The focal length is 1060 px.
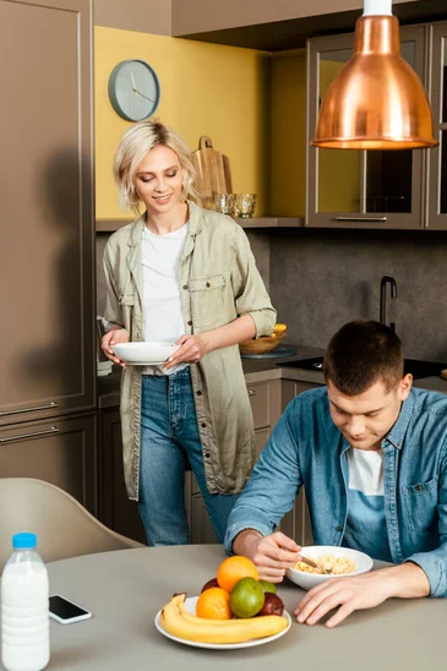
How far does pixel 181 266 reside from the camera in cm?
301

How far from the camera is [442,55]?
3823 millimetres

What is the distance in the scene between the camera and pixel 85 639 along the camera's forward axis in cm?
171

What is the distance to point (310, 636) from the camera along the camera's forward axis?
171cm

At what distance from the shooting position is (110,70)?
4197 mm

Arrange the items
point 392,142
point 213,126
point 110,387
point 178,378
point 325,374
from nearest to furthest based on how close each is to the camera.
1. point 392,142
2. point 325,374
3. point 178,378
4. point 110,387
5. point 213,126

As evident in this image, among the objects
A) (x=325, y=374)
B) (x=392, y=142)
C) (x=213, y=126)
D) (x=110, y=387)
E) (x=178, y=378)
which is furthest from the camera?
(x=213, y=126)

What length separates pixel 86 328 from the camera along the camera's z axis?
11.6 feet

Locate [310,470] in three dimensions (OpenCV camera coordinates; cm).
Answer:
(18, 29, 223)

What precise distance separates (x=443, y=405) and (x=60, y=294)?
1.66m

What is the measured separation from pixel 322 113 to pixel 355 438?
667mm

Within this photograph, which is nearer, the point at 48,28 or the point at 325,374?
the point at 325,374

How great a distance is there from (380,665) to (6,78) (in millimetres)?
2255

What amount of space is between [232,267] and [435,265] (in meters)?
1.50

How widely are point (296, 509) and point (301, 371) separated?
0.56 metres

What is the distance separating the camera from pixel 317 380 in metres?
4.04

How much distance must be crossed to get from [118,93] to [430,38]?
1.23 m

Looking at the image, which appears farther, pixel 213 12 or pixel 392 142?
pixel 213 12

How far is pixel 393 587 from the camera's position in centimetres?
182

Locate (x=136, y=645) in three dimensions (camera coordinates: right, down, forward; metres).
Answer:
(-0.14, 0.49, 1.68)

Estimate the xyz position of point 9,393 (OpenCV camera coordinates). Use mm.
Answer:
(-678, 184, 3344)

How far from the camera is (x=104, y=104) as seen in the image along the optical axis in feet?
13.8

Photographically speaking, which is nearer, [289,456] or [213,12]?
[289,456]
